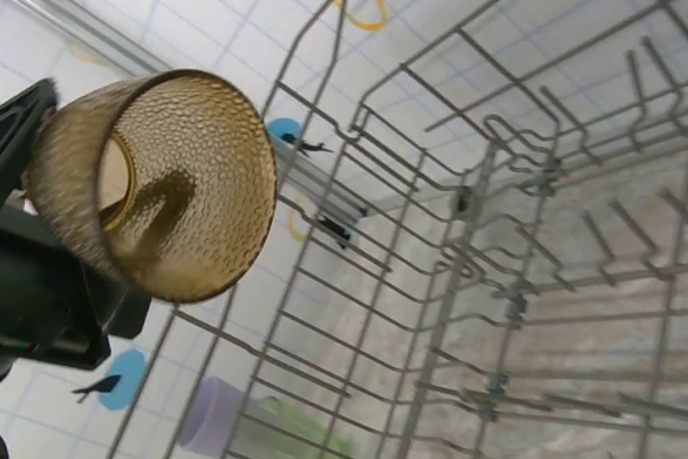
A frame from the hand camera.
With only the camera's flash as light, would the pale green cup at <291, 450> receive less flash light than the amber cup at <154, 182>?
yes

Drawing a vertical divider line midway between the pale green cup at <291, 450> and the amber cup at <154, 182>, which side of it is the pale green cup at <291, 450> on, right or left?
right

To slide the amber cup at <154, 182> toward the centre of the photo, which side of it should I push, left or right?
left

